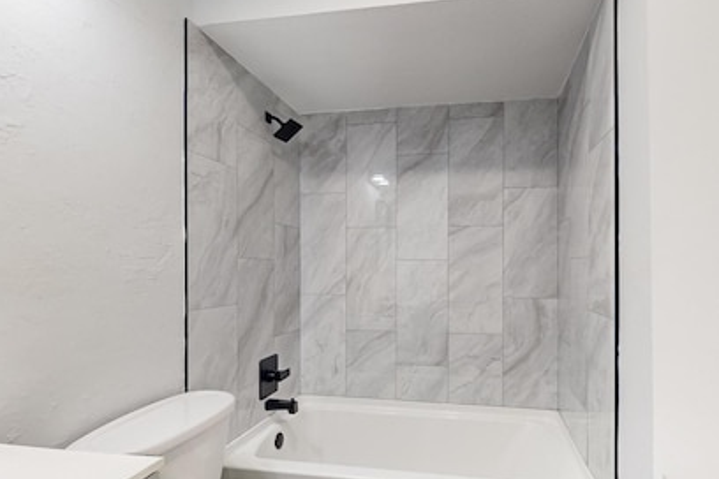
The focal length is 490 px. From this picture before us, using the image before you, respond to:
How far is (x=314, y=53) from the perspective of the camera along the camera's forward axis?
2106mm

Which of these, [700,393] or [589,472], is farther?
[589,472]

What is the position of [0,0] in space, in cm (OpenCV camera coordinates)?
(-81, -54, 117)

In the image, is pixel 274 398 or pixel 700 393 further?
pixel 274 398

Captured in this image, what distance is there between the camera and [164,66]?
1752 millimetres

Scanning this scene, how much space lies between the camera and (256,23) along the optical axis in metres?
1.87

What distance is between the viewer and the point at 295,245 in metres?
2.82

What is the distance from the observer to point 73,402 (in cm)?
129

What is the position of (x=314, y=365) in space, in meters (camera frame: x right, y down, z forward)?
(-0.26, 0.74, 2.82)

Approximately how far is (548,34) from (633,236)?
988 mm

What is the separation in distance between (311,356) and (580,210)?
168 centimetres

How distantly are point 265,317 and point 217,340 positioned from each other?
1.51ft

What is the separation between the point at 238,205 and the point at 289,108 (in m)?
0.84

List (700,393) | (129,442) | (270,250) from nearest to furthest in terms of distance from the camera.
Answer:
(700,393) < (129,442) < (270,250)

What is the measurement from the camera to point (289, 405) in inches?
87.8

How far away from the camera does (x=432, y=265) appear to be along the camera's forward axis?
2.71 m

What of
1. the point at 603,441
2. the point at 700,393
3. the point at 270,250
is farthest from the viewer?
the point at 270,250

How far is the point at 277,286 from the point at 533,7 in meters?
1.70

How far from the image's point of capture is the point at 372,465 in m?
2.48

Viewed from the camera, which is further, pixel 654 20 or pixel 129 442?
pixel 129 442

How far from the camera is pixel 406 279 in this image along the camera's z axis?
2.75m

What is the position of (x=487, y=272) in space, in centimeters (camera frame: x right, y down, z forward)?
(69, 18, 263)

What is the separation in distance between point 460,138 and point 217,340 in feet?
5.46
